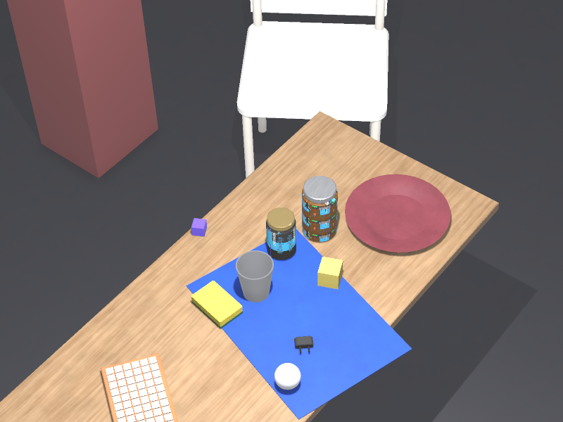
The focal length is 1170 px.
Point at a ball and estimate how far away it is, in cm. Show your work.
Location: (287, 376)
Endpoints: (274, 376), (300, 376)
Size in pixels = 300 - 274 = 26 px
Real size ≈ 5.5 cm
Depth = focal length × real size / size in pixels = 1170 × 5.5 / 26 = 247.5 cm
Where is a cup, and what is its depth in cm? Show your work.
Location: (255, 274)
Endpoints: (254, 250), (254, 302)
Size in pixels = 302 - 250 = 52 px
Real size ≈ 11.7 cm
Depth = focal length × real size / size in pixels = 1170 × 11.7 / 52 = 263.2 cm
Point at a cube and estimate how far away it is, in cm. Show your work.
Location: (330, 273)
Endpoints: (327, 287), (332, 258)
Size in pixels = √((332 - 327)² + (287 - 258)²) = 29 px
Real size ≈ 6.8 cm
Depth = focal length × real size / size in pixels = 1170 × 6.8 / 29 = 274.3 cm
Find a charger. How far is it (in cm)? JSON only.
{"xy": [303, 342], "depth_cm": 257.6}
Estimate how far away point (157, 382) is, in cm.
251.6
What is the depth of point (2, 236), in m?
3.71
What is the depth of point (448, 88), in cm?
413.8
